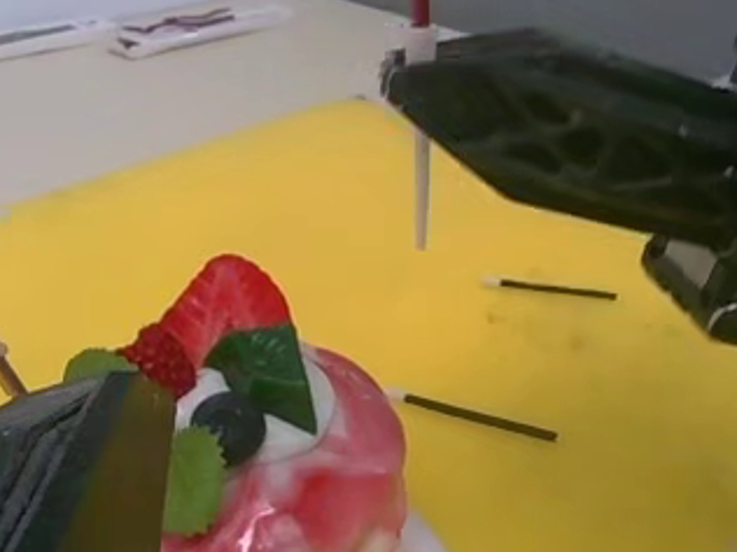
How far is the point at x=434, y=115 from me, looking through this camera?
15.4 centimetres
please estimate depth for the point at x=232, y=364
19.1 centimetres
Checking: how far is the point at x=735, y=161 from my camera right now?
15.6 centimetres
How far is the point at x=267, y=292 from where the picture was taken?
21.2 centimetres
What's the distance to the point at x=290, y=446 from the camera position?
18.5 centimetres
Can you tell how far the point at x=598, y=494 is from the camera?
28.4 centimetres
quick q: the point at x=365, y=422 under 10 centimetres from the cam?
no
